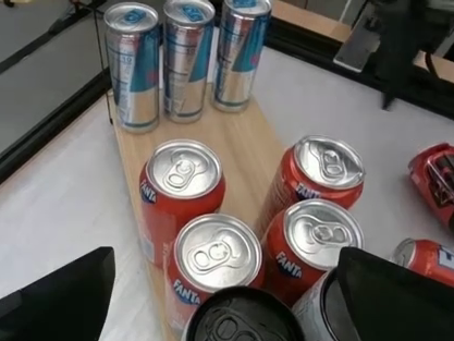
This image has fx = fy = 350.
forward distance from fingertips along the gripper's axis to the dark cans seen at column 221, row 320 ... 3.6 centimeters.
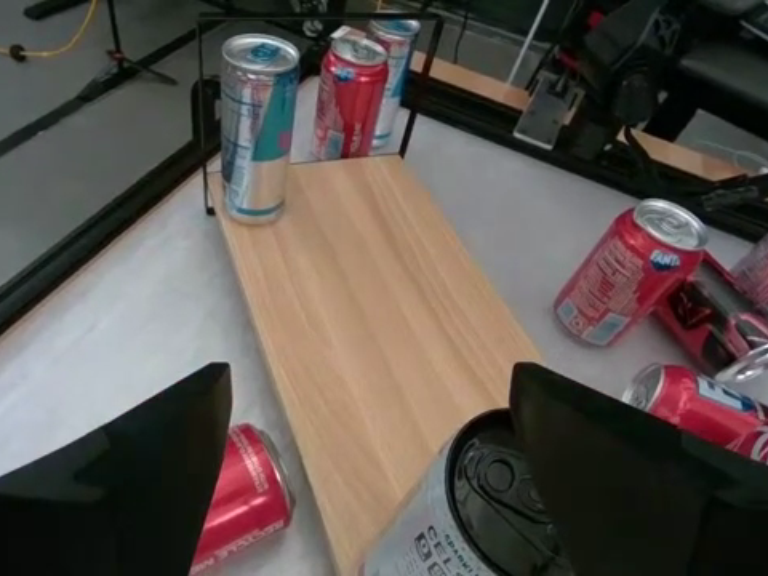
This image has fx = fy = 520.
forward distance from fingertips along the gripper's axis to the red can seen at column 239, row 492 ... 12.4 centimeters.
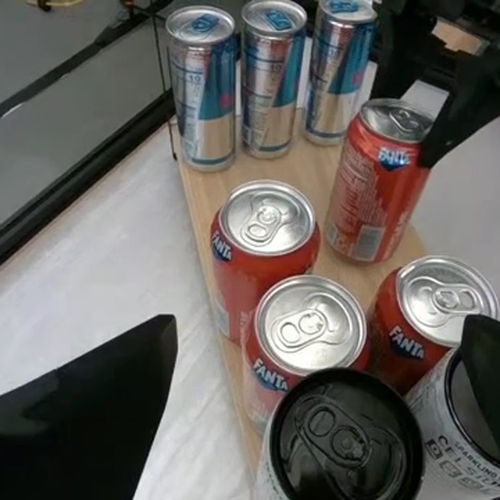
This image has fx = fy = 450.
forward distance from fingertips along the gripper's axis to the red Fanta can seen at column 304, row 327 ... 9.5 centimeters.
